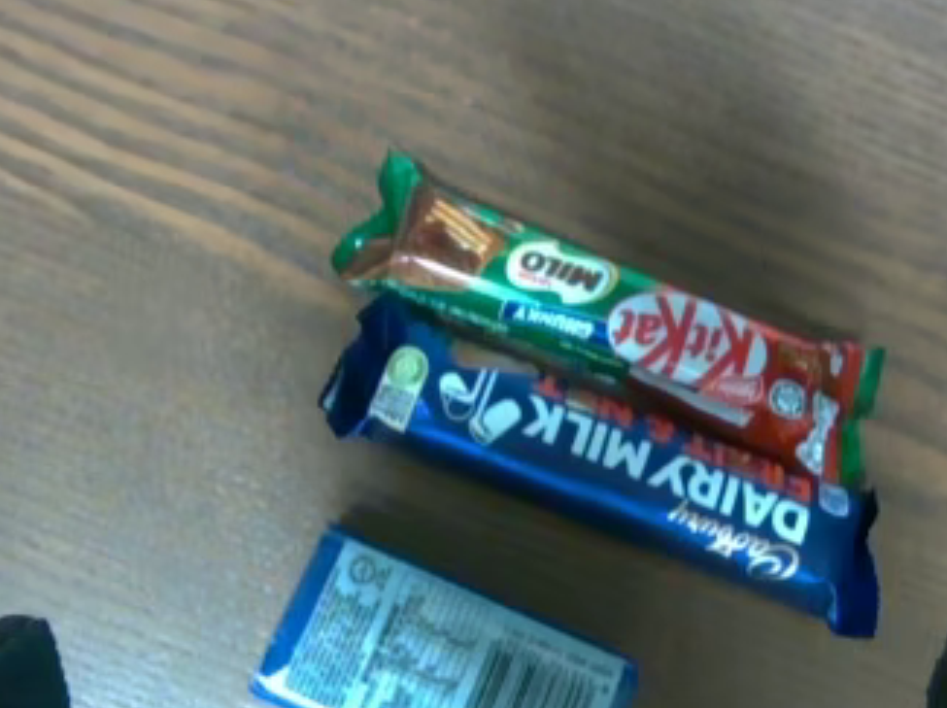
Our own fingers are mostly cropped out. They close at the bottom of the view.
Q1. Lateral offset, tool tip to the KitKat bar near (767,386)?
A1. About 6.9 cm right.

Q2. Lateral offset, tool tip to the small blue packet near (418,668)?
A2. About 1.4 cm left.

Q3. Lateral offset, tool tip to the blue-wrapped chocolate bar near (601,458)?
A3. About 2.7 cm right.

